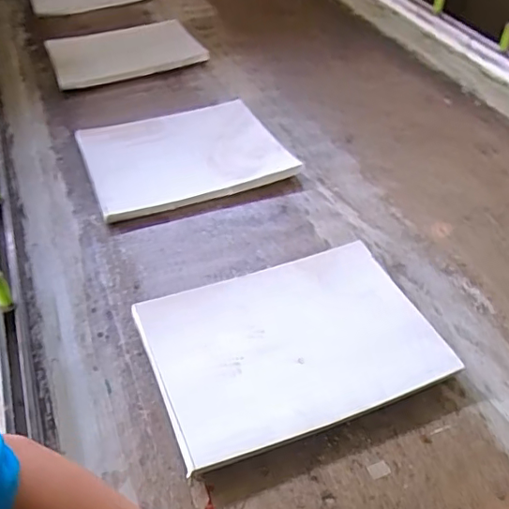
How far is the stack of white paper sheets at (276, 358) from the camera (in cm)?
52.5
